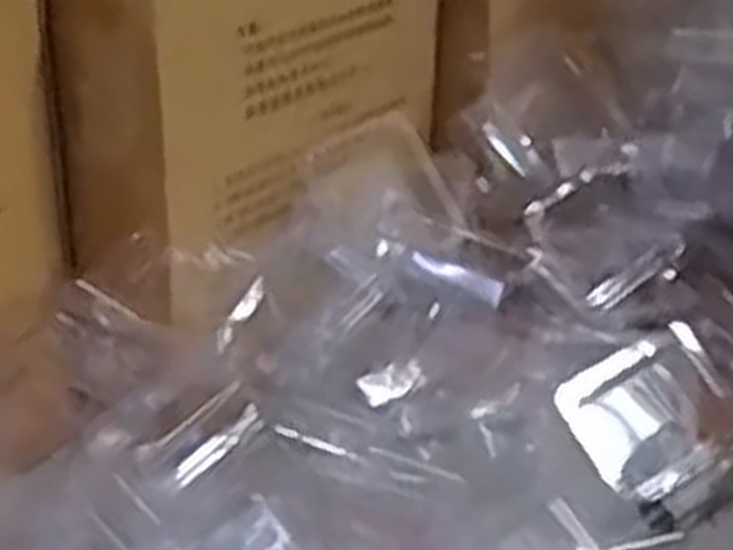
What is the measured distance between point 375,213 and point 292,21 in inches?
5.12

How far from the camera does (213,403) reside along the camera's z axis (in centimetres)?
62.0

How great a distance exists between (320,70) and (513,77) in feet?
0.533

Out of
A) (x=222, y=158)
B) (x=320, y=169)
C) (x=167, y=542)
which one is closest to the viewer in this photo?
(x=167, y=542)

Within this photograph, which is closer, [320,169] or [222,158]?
[222,158]

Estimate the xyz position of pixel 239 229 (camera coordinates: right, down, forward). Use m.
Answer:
(-0.072, -0.026, 0.719)

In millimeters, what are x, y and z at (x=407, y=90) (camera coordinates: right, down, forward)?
(26, -121, 840)

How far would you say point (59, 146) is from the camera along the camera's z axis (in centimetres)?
66.6

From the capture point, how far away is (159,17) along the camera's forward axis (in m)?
0.630

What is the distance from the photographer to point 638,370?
696 millimetres

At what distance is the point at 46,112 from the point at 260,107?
12.2 cm

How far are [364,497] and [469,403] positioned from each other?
0.325 feet

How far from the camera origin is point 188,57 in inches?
25.78

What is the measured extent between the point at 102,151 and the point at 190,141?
0.046m

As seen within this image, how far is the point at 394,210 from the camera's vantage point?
0.789 m

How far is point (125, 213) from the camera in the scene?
0.661 meters

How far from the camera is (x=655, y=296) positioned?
0.761 meters

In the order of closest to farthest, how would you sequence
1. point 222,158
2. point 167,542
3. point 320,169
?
point 167,542, point 222,158, point 320,169

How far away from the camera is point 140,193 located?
2.172 feet

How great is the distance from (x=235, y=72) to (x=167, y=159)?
66 mm

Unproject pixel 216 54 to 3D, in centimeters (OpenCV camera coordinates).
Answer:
(-7.9, -11.7, 67.1)
